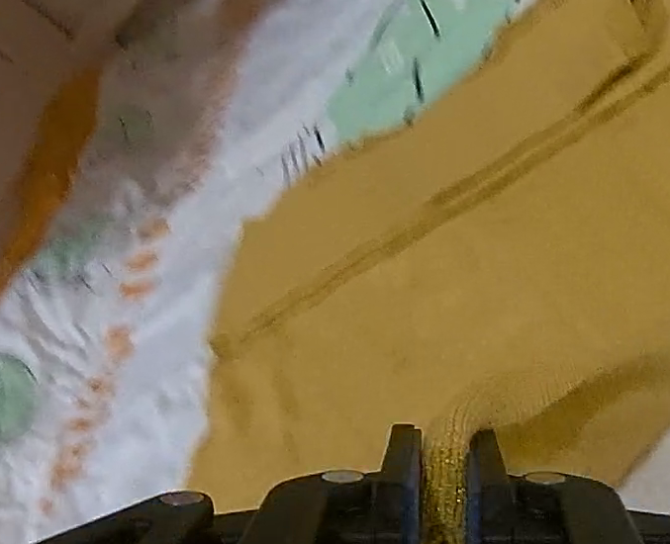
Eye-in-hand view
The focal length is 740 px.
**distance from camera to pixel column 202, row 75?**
115.8 cm

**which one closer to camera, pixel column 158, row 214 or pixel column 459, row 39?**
pixel column 459, row 39

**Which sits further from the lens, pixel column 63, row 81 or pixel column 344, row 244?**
pixel column 63, row 81

